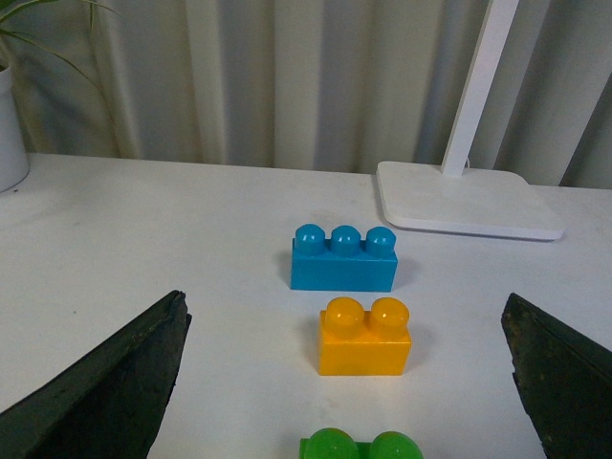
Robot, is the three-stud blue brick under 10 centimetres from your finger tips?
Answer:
no
